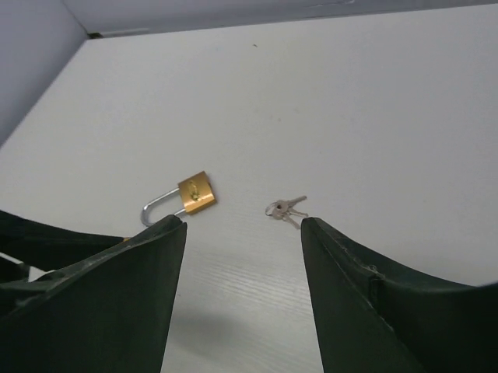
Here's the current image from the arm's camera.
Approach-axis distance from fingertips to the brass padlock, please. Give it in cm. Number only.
20
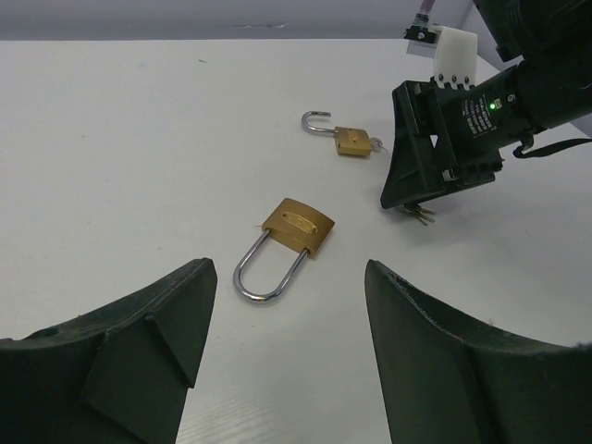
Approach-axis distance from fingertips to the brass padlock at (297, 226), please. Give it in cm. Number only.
13
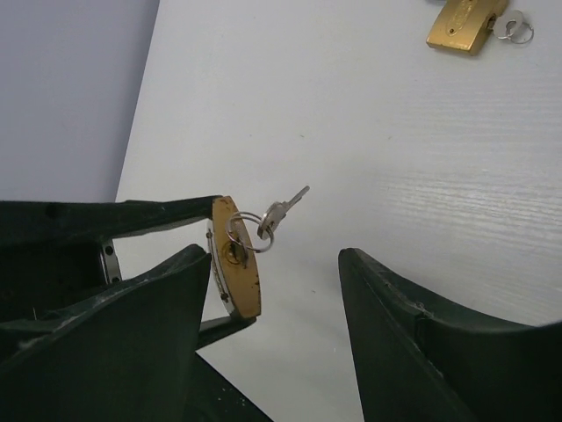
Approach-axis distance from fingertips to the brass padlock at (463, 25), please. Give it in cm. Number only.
20
